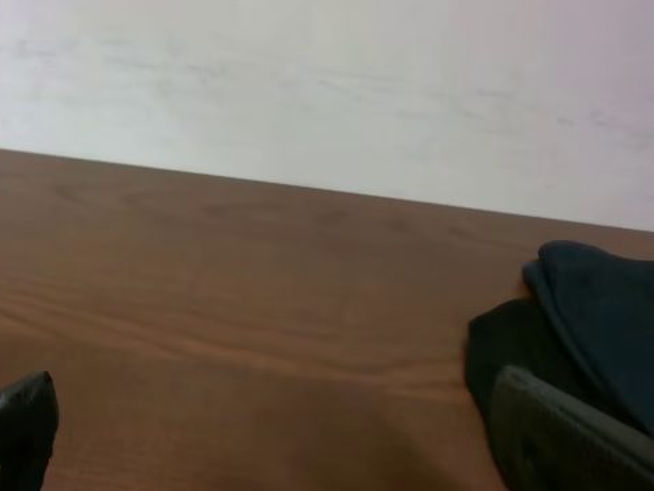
Measured along the approach axis, the fingertips are short of the dark cloth seen at (626, 307) by 225 millimetres.
Taken left-right from the claw, the dark cloth seen at (626, 307) is located 281 millimetres right.
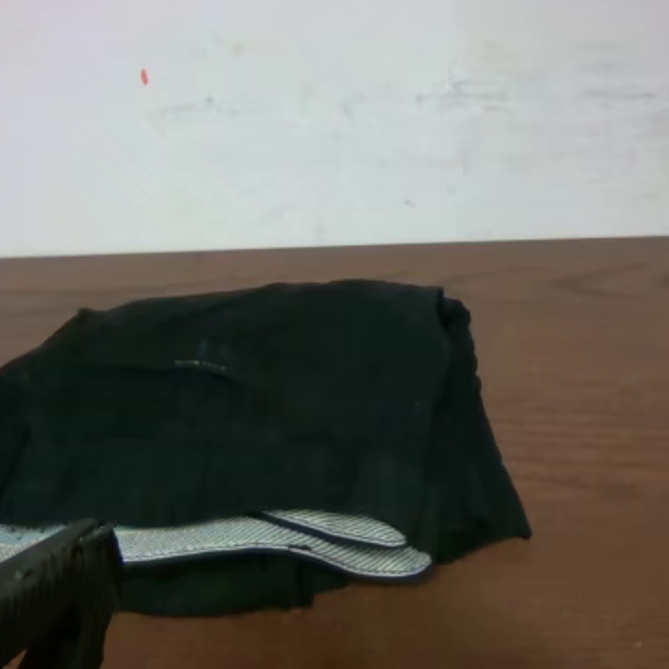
Measured along the approach axis, the fingertips are short of the black garment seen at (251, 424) by 170 millimetres.
Taken left-right from the claw, the black garment is located 74 millimetres left.
